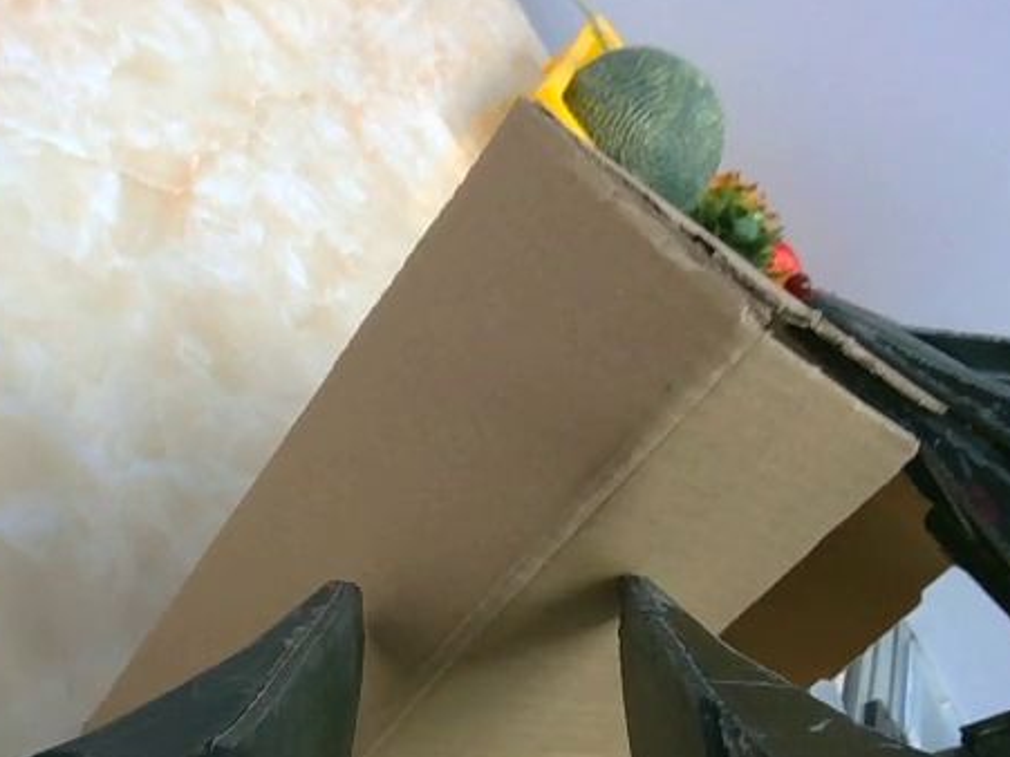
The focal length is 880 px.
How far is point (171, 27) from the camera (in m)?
0.37
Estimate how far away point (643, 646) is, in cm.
12.2
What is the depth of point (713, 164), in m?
0.58
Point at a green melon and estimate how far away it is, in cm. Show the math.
Pixel: (646, 106)
Edges: (590, 65), (718, 163)
Size in the image = √((718 − 590)² + (163 − 65)²) = 161 px
Actual size ≈ 10.4 cm
Distance from the camera = focal length × actual size ÷ size in the image = 880 × 10.4 ÷ 161 = 56.8 cm
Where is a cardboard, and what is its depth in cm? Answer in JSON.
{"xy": [567, 406], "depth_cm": 13.1}
